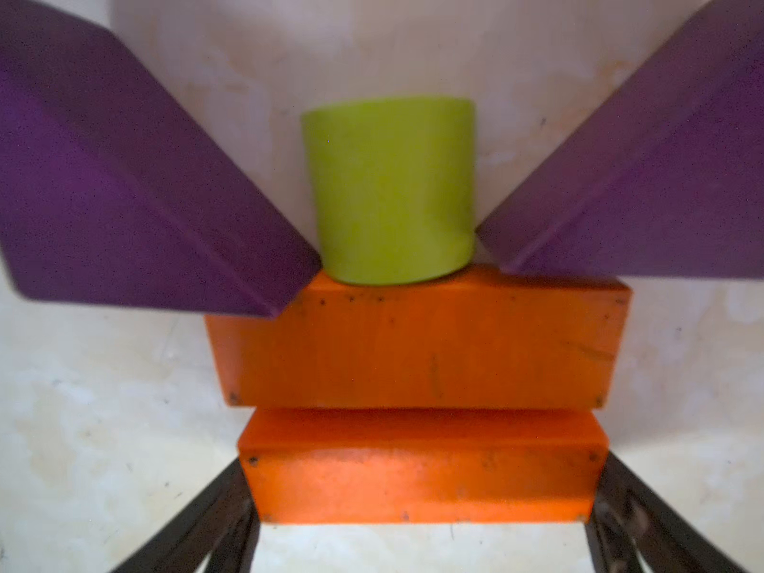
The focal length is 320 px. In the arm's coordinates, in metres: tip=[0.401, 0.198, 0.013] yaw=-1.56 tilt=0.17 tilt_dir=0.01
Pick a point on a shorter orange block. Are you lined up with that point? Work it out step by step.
Shorter orange block: at (422, 476)
Spot straight below the gripper: (412, 466)
Gap right in the image ~ 0.003 m
Gap up in the image ~ 0.011 m (measured in the arm's xy plane; from this camera angle, the point appears below the landing spot)
Image right, in the arm's axes = (cos(yaw), sin(yaw)) = (cos(-1.56), sin(-1.56)) = (0.011, -1.000)
Image up, in the arm's axes = (-sin(yaw), cos(yaw)) = (1.000, 0.011)
Move = gap right * image right + gap up * image up = 0.003 * (0.011, -1.000) + 0.011 * (1.000, 0.011) = (0.011, -0.003) m
Goal = tip + move = (0.401, 0.198) + (0.011, -0.003) = (0.412, 0.195) m
Distance to move = sqrt(0.011**2 + (-0.003)**2) = 0.011 m
Lined up (within 0.02 m)? 0.011 < 0.02, so yes
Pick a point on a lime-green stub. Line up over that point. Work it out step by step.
Lime-green stub: at (390, 188)
Spot straight below the gripper: (412, 466)
Gap right in the image ~ -0.004 m
Gap up in the image ~ 0.074 m
Image right, in the arm's axes = (cos(yaw), sin(yaw)) = (cos(-1.56), sin(-1.56)) = (0.011, -1.000)
Image up, in the arm's axes = (-sin(yaw), cos(yaw)) = (1.000, 0.011)
Move = gap right * image right + gap up * image up = -0.004 * (0.011, -1.000) + 0.074 * (1.000, 0.011) = (0.074, 0.005) m
Goal = tip + move = (0.401, 0.198) + (0.074, 0.005) = (0.475, 0.203) m
Distance to move = sqrt(0.074**2 + 0.005**2) = 0.074 m
Lined up before the move (within 0.02 m)? 0.074 >= 0.02, so no
